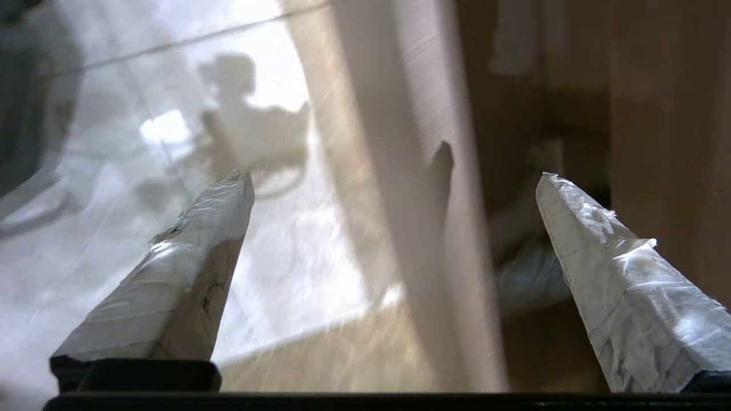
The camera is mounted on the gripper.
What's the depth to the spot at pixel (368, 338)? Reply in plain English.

The depth is 69.4 cm.

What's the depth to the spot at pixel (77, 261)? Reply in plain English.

The depth is 60.4 cm.

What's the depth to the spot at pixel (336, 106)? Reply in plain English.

The depth is 59.9 cm.

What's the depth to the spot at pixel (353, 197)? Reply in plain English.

The depth is 65.5 cm.

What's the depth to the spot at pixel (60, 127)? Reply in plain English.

The depth is 53.5 cm.

